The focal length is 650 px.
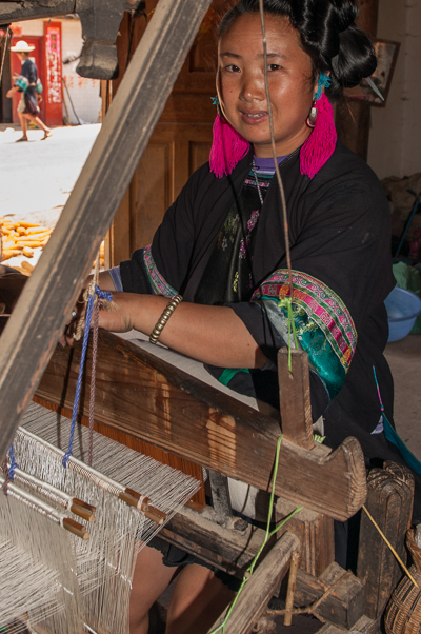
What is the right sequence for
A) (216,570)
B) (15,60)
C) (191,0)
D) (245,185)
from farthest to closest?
1. (15,60)
2. (245,185)
3. (216,570)
4. (191,0)

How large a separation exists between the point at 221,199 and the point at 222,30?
19.2 inches

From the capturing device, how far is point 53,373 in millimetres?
1543

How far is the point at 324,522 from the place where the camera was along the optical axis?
50.8 inches

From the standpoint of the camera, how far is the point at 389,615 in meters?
1.41

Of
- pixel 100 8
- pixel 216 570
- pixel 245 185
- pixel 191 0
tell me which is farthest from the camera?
pixel 245 185

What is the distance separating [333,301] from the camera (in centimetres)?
145

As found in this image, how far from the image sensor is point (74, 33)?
19.3 m

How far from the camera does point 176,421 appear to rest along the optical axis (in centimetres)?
134

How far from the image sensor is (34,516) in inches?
49.3

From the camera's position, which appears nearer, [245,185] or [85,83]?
[245,185]

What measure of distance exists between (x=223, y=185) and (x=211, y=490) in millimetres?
931

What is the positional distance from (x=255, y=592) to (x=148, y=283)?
1.21 m

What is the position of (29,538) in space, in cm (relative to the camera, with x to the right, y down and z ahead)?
(-35, 43, 129)

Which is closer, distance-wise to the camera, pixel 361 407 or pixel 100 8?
pixel 100 8

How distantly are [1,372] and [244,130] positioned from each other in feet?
3.98

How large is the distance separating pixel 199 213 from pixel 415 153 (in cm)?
672

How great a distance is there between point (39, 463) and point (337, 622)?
0.71 meters

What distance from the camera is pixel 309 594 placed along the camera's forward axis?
1356 mm

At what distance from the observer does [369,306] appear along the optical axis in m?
1.71

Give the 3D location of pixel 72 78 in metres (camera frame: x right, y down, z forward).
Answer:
(-4.41, -7.59, 20.59)

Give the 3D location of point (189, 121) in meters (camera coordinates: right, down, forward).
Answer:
(-0.17, -1.62, 5.34)

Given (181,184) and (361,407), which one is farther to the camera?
(181,184)
